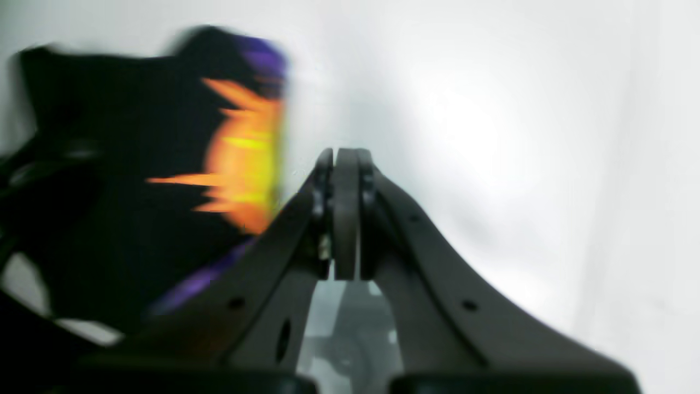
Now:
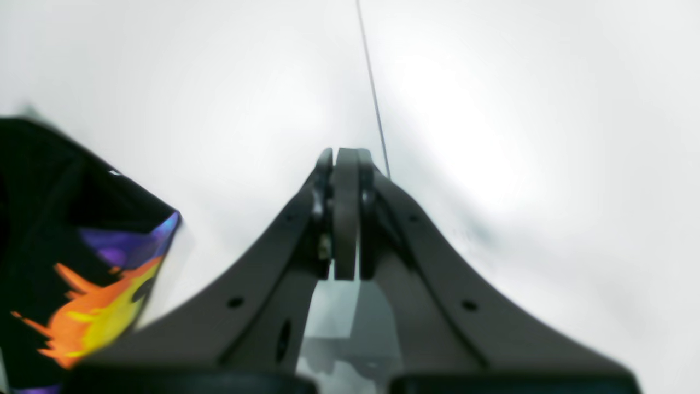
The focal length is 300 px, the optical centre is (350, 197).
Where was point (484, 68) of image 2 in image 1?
out of view
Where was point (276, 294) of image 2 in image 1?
on the gripper
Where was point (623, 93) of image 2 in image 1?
out of view
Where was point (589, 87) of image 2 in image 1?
out of view
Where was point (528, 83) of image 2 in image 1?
out of view
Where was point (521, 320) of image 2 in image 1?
on the gripper
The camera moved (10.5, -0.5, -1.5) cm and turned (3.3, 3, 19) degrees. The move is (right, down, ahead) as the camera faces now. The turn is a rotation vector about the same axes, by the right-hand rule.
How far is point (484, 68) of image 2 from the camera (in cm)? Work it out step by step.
Match in image 1: out of view, so can't triangulate
Depth by eye ≈ 15.7 cm
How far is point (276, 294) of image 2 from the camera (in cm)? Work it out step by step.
Match in image 1: it moves with the camera, so can't triangulate
Depth by eye ≈ 6.4 cm
